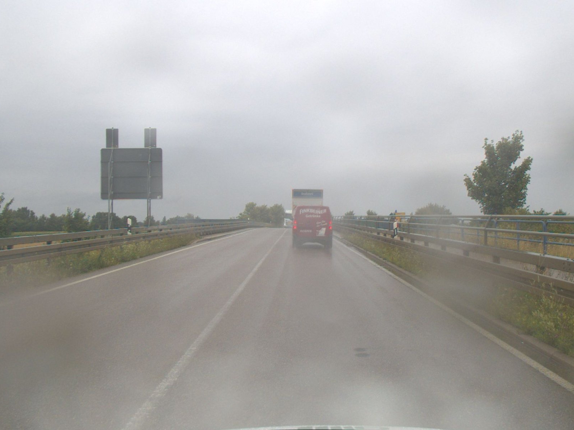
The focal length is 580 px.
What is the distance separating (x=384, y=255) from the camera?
19.6 meters

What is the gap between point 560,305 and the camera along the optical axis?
323 inches

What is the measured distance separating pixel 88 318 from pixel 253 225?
234ft

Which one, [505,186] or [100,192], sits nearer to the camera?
[100,192]

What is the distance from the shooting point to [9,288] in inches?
445

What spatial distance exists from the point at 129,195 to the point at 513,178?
21.5 meters

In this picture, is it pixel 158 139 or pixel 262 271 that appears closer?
pixel 262 271

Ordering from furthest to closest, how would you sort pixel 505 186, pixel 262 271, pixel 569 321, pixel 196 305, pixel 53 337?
1. pixel 505 186
2. pixel 262 271
3. pixel 196 305
4. pixel 53 337
5. pixel 569 321

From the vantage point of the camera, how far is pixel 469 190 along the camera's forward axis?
34.6m

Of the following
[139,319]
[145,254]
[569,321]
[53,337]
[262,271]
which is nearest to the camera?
[569,321]

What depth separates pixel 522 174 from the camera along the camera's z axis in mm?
33222

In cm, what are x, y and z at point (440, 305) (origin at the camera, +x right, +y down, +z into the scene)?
(261, 147, 973)

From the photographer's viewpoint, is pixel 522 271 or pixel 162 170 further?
pixel 162 170

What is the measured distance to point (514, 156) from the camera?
3350 cm

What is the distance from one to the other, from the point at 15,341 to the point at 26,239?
6823mm

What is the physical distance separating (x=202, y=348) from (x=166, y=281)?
6.68 m

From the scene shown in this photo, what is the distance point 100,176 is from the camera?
94.8 ft

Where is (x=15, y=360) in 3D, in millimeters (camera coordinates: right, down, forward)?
(-2777, 1420, 6078)

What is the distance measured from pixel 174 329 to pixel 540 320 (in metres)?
4.64

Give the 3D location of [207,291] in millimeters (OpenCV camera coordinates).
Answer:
(-1564, 1436, 11458)

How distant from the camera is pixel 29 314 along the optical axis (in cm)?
884

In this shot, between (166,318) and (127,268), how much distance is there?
811 centimetres

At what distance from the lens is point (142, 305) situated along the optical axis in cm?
978
